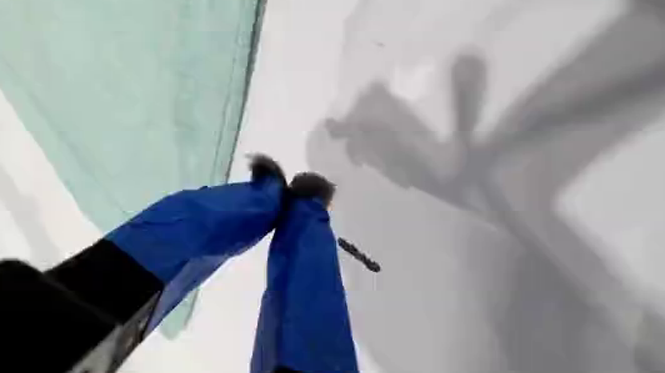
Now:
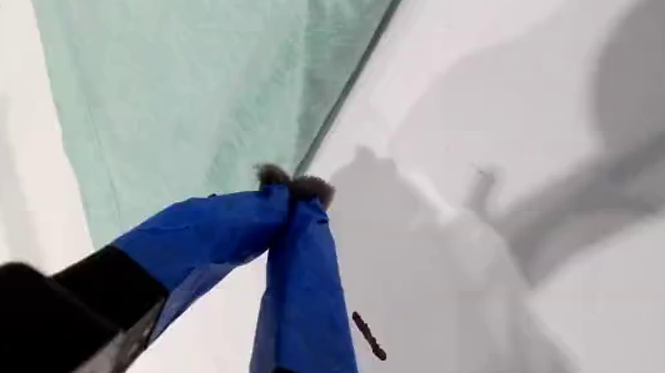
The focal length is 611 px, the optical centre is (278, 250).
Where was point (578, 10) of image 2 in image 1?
out of view
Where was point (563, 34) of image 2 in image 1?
out of view
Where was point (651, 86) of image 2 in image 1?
out of view
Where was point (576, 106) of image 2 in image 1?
out of view
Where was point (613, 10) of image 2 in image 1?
out of view
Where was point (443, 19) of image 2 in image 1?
out of view
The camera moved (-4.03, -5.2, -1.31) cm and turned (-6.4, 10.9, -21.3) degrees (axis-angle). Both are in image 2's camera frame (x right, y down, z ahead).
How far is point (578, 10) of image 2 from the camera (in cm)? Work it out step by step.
Same point in image 1: out of view, so can't triangulate
Depth ≈ 13.1 cm
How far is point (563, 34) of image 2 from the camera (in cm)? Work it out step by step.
Same point in image 1: out of view, so can't triangulate
Depth ≈ 13.4 cm
